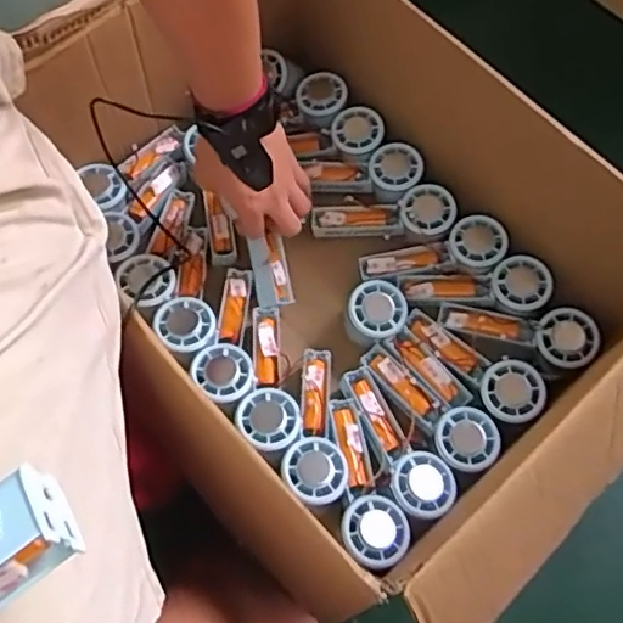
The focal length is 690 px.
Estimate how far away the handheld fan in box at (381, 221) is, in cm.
73.7
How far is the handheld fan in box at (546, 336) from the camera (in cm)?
68.6
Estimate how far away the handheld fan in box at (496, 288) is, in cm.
70.8
